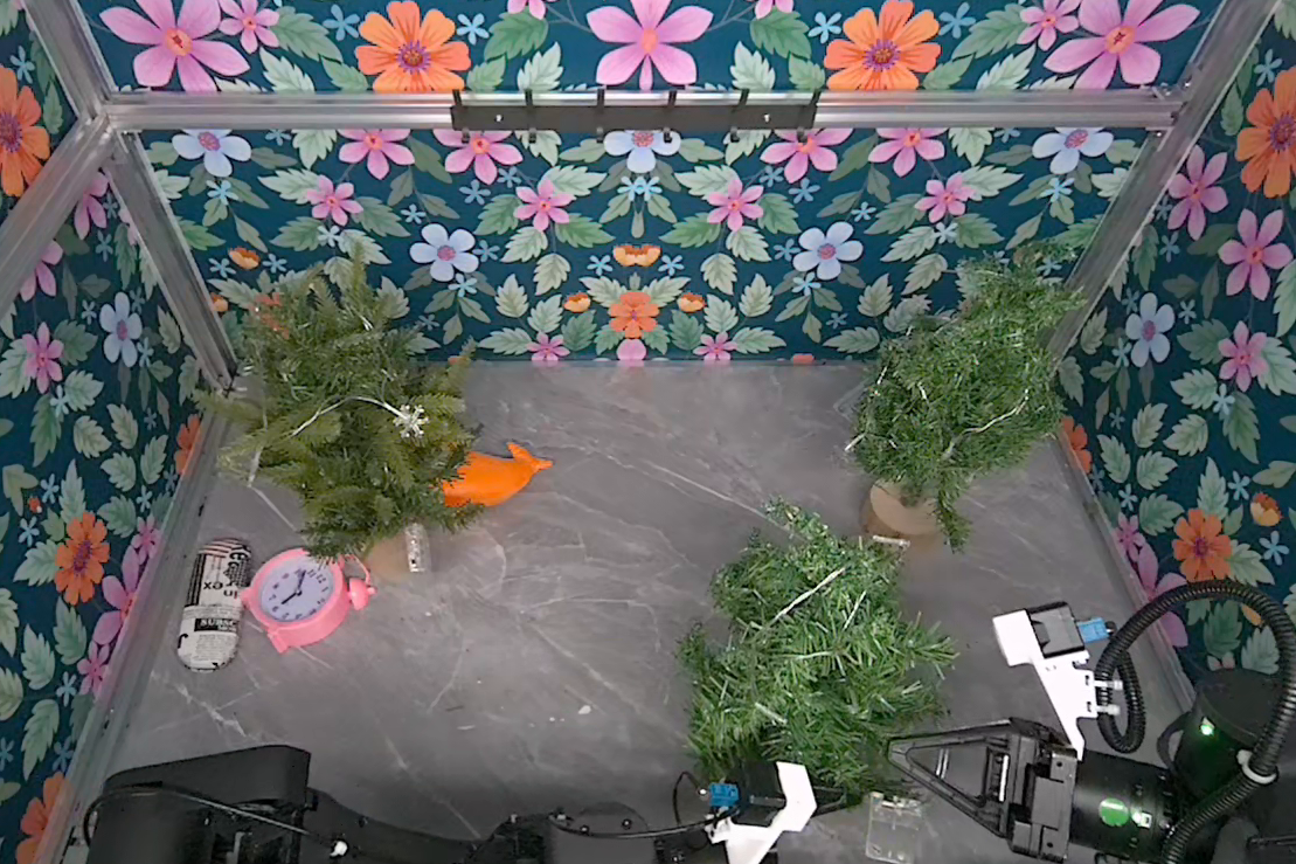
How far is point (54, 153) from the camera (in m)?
0.888
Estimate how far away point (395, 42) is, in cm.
90.2
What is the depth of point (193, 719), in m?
0.913
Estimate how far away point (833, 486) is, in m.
1.082
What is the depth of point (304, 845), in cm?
45.4
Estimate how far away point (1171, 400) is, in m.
1.003
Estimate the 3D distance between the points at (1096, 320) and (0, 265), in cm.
127.0
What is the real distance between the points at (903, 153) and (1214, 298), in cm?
36.9
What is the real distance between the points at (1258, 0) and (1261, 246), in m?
0.238
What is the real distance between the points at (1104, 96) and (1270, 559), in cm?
52.3
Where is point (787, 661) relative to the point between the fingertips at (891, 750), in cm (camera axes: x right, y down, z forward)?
-5.5, -4.4, 5.6
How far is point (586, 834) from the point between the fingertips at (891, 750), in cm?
20.7
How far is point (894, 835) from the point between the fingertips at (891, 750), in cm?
34.1
